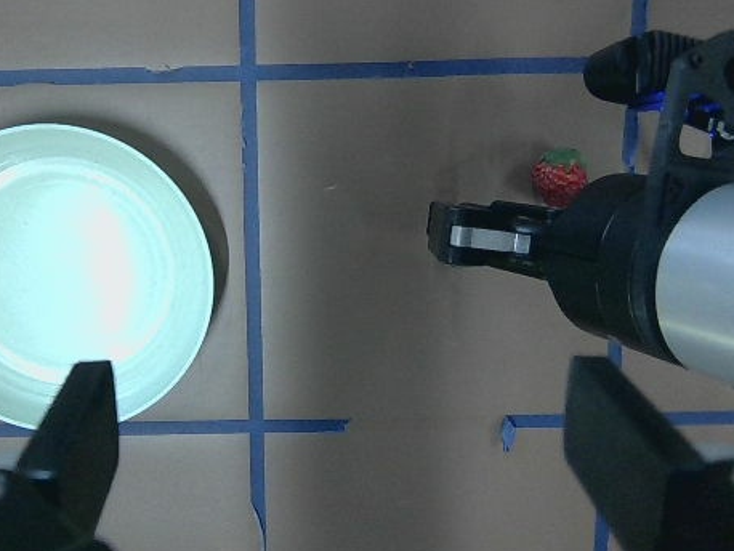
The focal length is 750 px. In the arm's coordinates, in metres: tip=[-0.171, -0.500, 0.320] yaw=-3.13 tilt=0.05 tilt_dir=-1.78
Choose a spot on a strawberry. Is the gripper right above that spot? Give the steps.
Strawberry: pixel (558, 173)
Spot straight below the gripper: (310, 179)
Offset right in the picture ≈ 0.146 m
Offset up in the picture ≈ 0.004 m
Picture right, in the arm's axes = (cos(yaw), sin(yaw)) = (cos(-3.13), sin(-3.13)) = (-1.000, -0.012)
Picture up, in the arm's axes = (-sin(yaw), cos(yaw)) = (0.012, -1.000)
Move = offset right * picture right + offset up * picture up = 0.146 * (-1.000, -0.012) + 0.004 * (0.012, -1.000) = (-0.146, -0.006) m
Goal = tip + move = (-0.171, -0.500) + (-0.146, -0.006) = (-0.317, -0.506) m
Distance to move = sqrt((-0.146)^2 + (-0.006)^2) = 0.146 m
Lined up (within 0.02 m)? 0.146 >= 0.02, so no
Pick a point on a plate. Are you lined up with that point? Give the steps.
Plate: pixel (53, 250)
Spot straight below the gripper: (310, 179)
Offset right in the picture ≈ -0.164 m
Offset up in the picture ≈ -0.042 m
Picture right, in the arm's axes = (cos(yaw), sin(yaw)) = (cos(-3.13), sin(-3.13)) = (-1.000, -0.012)
Picture up, in the arm's axes = (-sin(yaw), cos(yaw)) = (0.012, -1.000)
Move = offset right * picture right + offset up * picture up = -0.164 * (-1.000, -0.012) + (-0.042) * (0.012, -1.000) = (0.163, 0.044) m
Goal = tip + move = (-0.171, -0.500) + (0.163, 0.044) = (-0.008, -0.456) m
Distance to move = sqrt(0.163^2 + 0.044^2) = 0.169 m
Lined up (within 0.02 m)? 0.169 >= 0.02, so no
